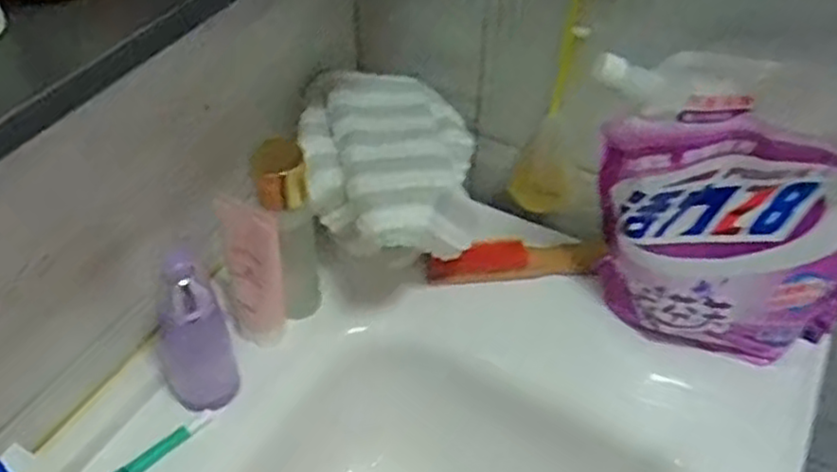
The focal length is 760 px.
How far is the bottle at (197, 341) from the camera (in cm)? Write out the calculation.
Endpoints: (174, 253), (213, 410)
True size ≈ 11.9 cm
Size in the image = √((213 - 174)² + (410 - 253)²) = 162 px
Distance from the camera = focal length · true size / size in the image = 760 · 11.9 / 162 = 55.8 cm
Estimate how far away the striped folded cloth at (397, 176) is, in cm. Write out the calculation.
Endpoints: (371, 73), (371, 253)
True size ≈ 15.6 cm
Size in the image = 253 - 73 = 180 px
Distance from the camera = focal length · true size / size in the image = 760 · 15.6 / 180 = 65.9 cm
